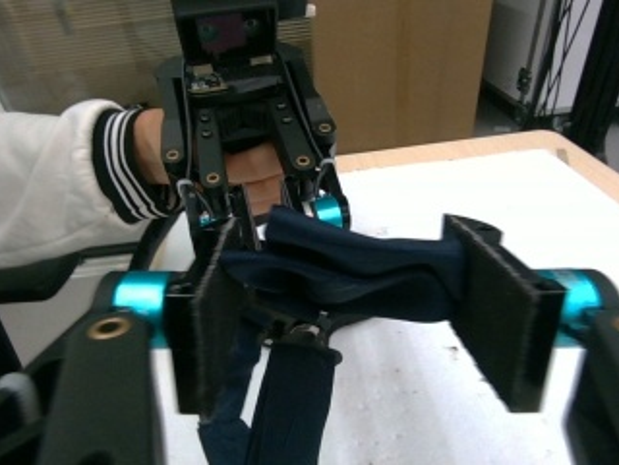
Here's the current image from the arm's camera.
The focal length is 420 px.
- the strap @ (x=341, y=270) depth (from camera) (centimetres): 10
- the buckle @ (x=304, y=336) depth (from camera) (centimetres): 11
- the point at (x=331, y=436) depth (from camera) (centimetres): 28
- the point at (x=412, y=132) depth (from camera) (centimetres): 199
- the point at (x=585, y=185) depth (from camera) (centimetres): 50
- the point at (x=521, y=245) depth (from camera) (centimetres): 43
